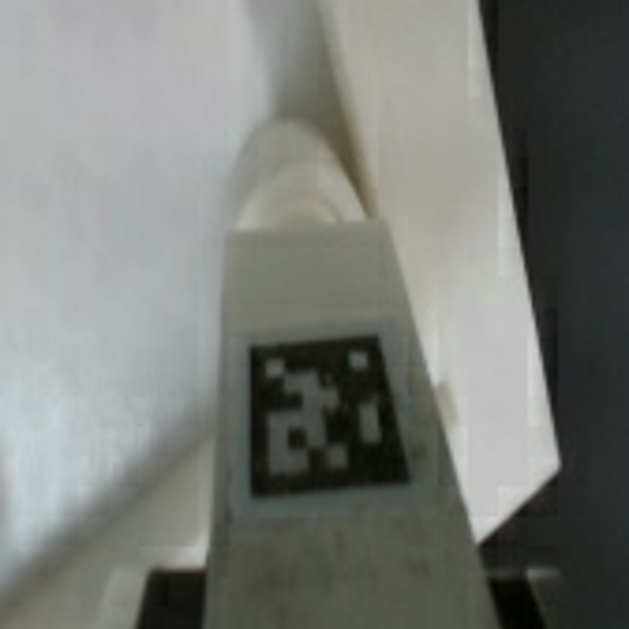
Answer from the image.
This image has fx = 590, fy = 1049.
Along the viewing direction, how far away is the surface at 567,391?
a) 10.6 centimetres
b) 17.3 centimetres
b) 17.3 centimetres
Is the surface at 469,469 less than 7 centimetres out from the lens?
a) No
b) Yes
a) No
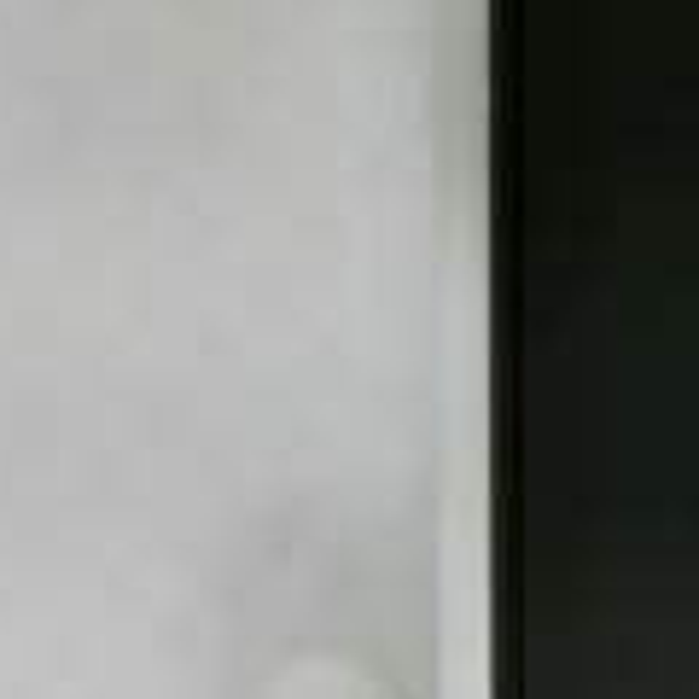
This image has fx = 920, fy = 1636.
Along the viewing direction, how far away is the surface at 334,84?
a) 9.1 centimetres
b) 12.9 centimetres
b) 12.9 centimetres
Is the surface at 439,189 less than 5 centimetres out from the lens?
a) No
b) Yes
a) No
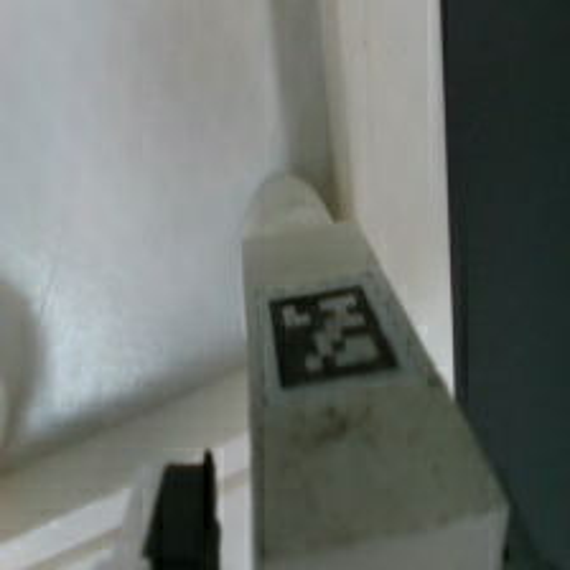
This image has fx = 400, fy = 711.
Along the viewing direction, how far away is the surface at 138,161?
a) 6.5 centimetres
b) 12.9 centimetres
b) 12.9 centimetres
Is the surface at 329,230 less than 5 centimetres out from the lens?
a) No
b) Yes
a) No
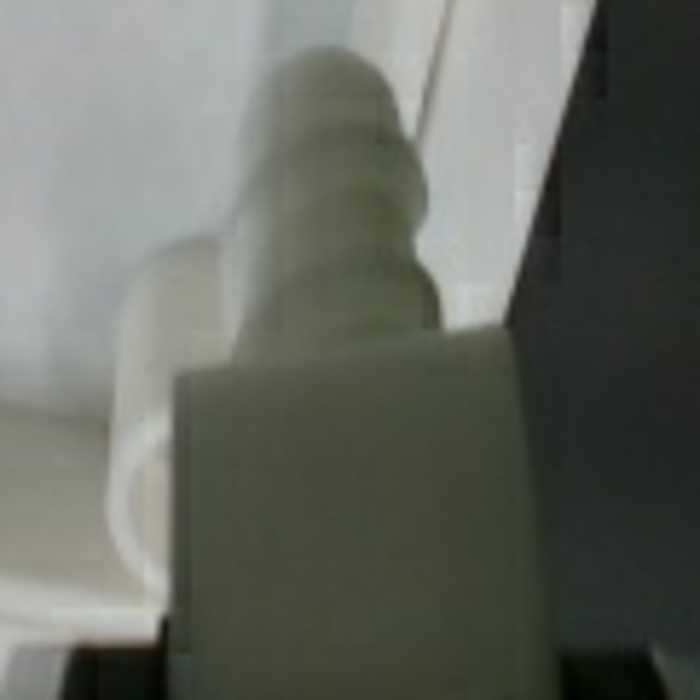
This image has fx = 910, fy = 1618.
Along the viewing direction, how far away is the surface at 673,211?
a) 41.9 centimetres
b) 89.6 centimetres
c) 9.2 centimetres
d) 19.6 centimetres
d) 19.6 centimetres
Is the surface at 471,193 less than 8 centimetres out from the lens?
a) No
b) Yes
a) No
